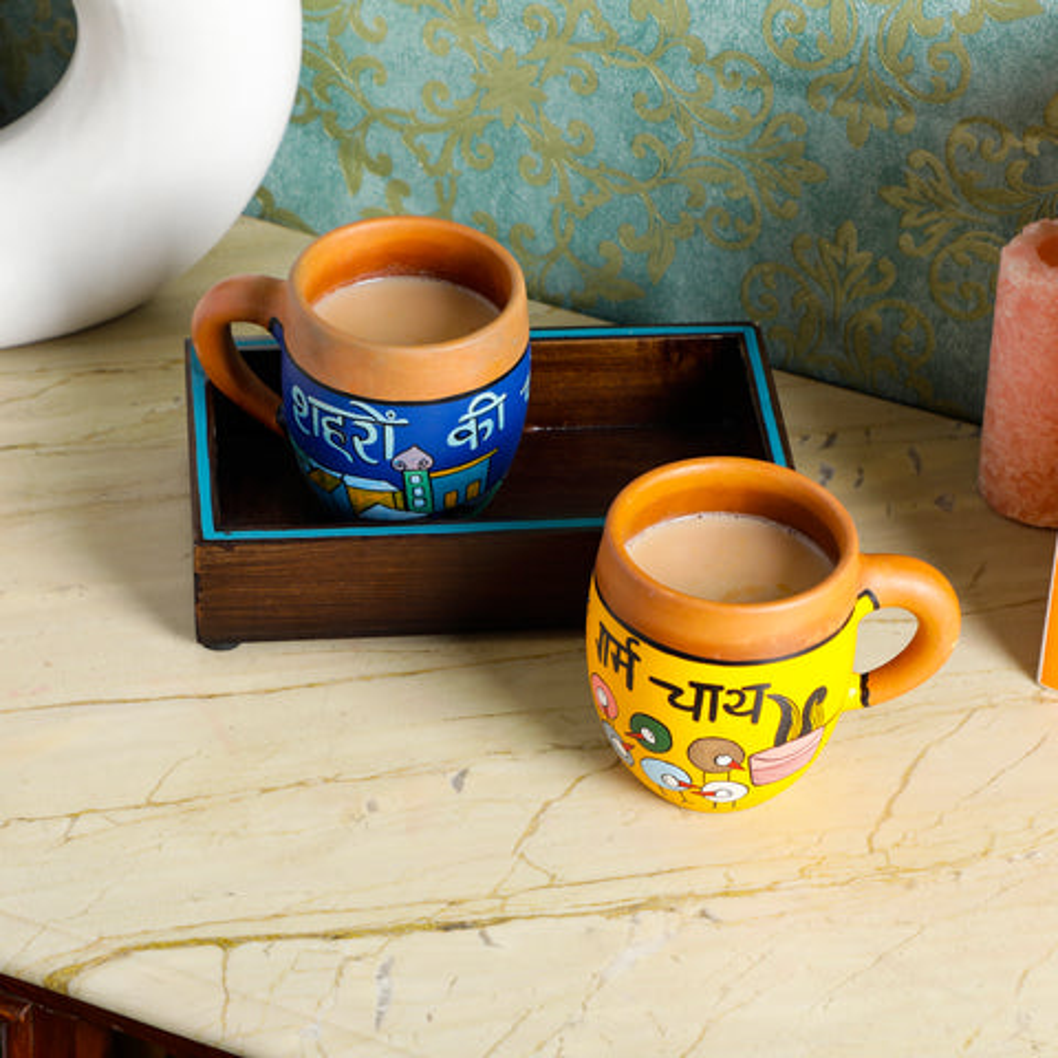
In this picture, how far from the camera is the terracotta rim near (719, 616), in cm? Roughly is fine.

Approximately 69 centimetres.

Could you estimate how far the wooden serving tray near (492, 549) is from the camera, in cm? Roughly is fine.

Approximately 79 centimetres.

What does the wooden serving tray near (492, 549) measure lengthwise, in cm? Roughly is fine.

Approximately 22 centimetres.

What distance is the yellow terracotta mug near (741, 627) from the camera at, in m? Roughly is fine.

Approximately 0.69 metres.

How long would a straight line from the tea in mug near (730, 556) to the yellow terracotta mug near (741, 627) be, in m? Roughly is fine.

Approximately 0.05 metres.

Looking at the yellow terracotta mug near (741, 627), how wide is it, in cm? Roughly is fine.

Approximately 10 centimetres.

